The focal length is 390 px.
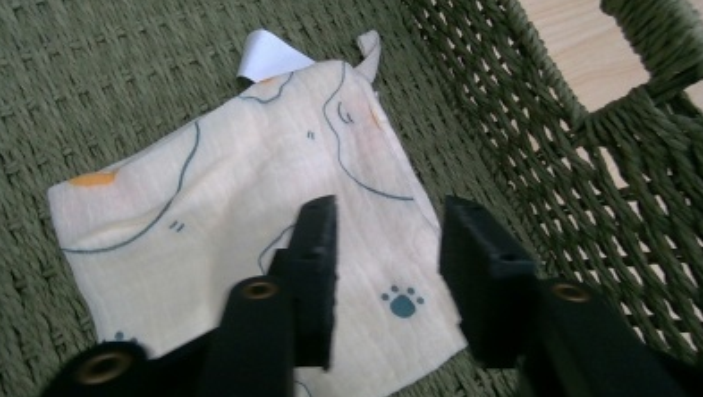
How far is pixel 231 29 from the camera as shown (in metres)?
0.206

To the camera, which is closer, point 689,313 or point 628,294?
point 689,313

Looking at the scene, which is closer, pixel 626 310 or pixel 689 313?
pixel 689 313

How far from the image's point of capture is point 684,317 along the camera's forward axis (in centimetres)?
14.4

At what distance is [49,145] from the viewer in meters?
0.174

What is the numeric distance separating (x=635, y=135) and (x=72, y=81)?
23.7cm

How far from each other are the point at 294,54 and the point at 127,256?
4.84 inches

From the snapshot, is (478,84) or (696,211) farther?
(478,84)

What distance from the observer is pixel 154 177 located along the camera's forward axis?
158 millimetres

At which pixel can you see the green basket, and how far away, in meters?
(603, 158), 0.152 meters

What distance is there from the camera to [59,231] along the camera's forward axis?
5.91 inches

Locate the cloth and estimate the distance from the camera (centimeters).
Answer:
(245, 222), 16.8 centimeters

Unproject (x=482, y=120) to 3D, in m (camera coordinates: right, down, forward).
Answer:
(0.069, -0.041, 0.206)

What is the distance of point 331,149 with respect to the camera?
183 millimetres

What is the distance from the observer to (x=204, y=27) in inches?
7.98

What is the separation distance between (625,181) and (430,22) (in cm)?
12.6

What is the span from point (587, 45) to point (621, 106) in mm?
154

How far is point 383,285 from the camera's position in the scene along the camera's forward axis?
0.566ft

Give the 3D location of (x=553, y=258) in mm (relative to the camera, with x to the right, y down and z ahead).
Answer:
(106, 32, 202)
